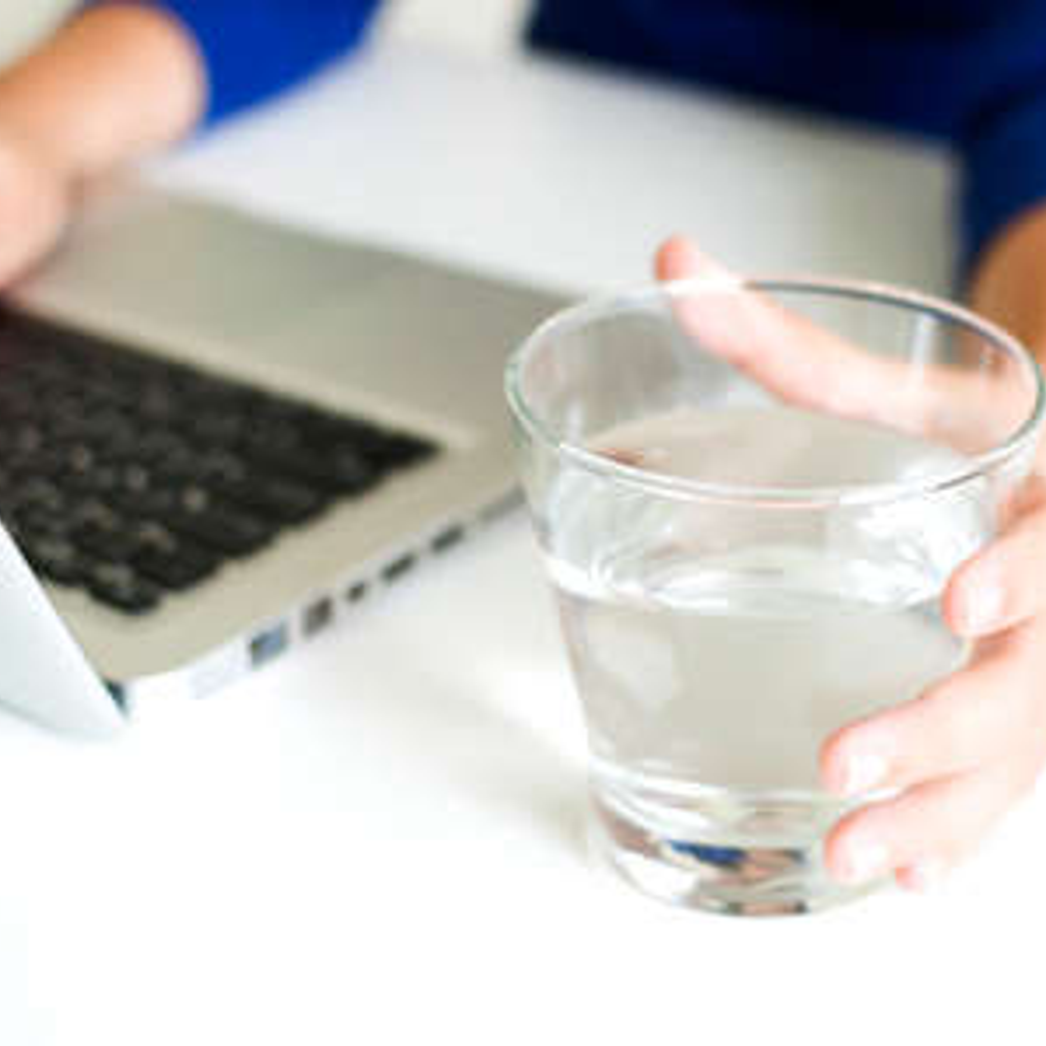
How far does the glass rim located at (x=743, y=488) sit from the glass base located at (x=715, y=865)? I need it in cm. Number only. 6
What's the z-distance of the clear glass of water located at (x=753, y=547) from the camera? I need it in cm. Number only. 44
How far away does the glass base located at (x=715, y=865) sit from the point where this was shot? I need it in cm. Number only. 46
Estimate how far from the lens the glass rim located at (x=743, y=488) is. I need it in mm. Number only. 447
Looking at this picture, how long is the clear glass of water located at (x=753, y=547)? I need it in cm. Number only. 10
